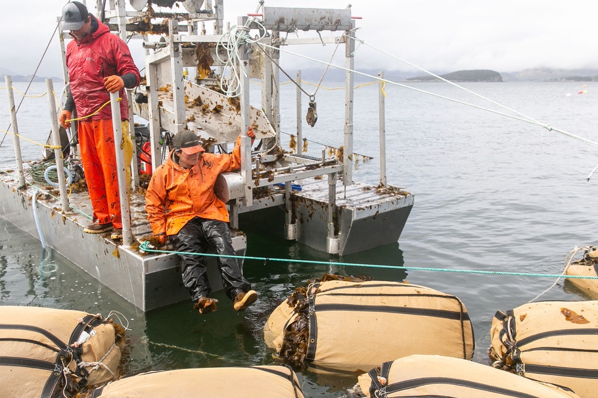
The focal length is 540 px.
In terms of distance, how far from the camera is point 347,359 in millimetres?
4891

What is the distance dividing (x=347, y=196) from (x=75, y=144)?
476 cm

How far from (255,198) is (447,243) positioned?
3742 mm

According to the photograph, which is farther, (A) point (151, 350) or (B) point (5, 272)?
(B) point (5, 272)

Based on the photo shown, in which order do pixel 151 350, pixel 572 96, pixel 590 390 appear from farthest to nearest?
pixel 572 96 > pixel 151 350 > pixel 590 390

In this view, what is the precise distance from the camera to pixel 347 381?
5012mm

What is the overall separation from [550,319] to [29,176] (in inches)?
362

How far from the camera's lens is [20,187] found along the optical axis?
9.37m

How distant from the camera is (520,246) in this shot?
32.0ft

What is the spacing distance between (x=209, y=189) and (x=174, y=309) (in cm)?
160

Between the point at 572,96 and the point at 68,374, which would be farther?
the point at 572,96

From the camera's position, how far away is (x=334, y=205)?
330 inches

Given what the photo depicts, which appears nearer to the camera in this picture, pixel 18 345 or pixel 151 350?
pixel 18 345

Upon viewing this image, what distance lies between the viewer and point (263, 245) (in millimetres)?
9165

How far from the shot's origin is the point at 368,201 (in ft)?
28.4

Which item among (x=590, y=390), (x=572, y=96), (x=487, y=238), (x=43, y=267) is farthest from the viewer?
(x=572, y=96)

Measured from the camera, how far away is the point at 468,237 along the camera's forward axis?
10330 millimetres

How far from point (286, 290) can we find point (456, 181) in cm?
965

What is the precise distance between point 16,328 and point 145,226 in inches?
104

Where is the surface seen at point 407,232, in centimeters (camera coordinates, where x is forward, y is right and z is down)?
(1059, 211, 66)

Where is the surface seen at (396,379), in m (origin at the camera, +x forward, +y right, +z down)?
(3.71, 0.68, 1.26)

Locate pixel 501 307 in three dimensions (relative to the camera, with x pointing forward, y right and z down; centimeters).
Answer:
(710, 266, 142)

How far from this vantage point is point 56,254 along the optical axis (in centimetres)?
852
